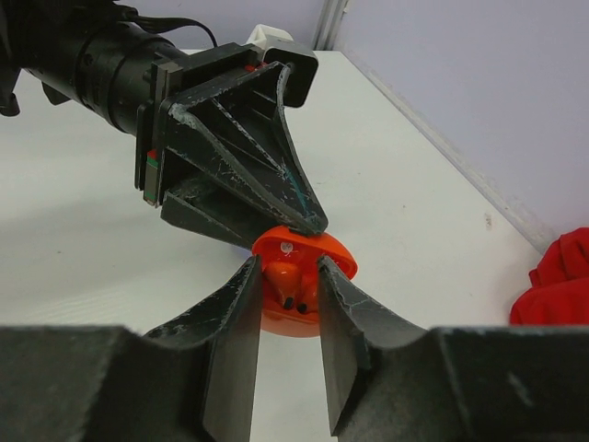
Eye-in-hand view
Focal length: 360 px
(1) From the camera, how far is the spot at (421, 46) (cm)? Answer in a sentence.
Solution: That's 55.4 centimeters.
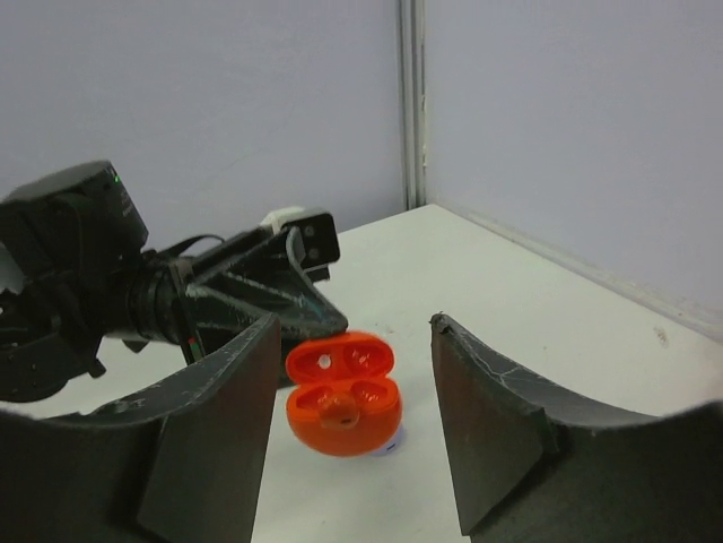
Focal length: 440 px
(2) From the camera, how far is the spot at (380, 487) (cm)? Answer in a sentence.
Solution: That's 34.9 centimeters.
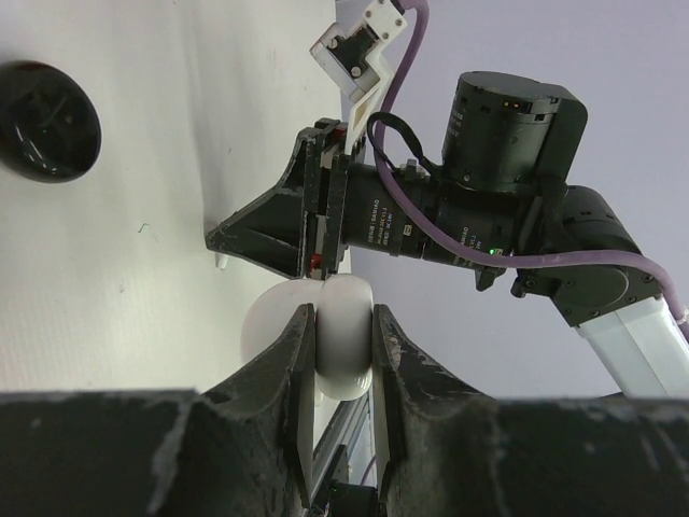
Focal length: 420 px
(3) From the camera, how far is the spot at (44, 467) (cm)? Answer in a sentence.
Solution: That's 3.0 centimeters.
